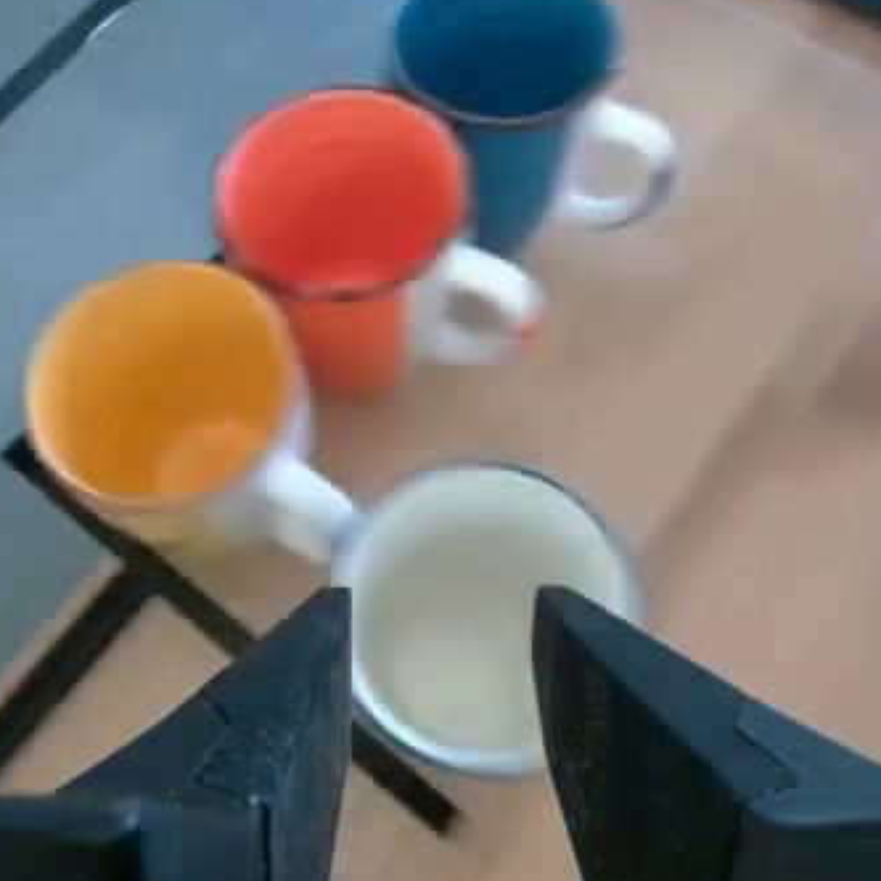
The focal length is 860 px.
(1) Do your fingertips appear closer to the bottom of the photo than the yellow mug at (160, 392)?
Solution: Yes.
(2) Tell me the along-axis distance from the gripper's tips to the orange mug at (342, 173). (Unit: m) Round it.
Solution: That'd be 0.24 m.
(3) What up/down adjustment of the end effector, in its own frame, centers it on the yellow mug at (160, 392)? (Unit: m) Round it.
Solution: In gripper coordinates, the vertical correction needed to align with the yellow mug at (160, 392) is 0.03 m down.
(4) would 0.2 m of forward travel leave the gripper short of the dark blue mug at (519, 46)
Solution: Yes
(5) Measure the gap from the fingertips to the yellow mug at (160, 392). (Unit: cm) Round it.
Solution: Approximately 24 cm.
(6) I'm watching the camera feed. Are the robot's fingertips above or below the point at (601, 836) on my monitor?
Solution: In the image, the robot's fingertips are above the point at (601, 836).
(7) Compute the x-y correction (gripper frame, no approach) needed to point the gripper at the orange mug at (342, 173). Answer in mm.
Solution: Shift 17 mm to the left and 50 mm up.
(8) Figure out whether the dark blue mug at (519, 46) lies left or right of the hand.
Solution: Looks like right.
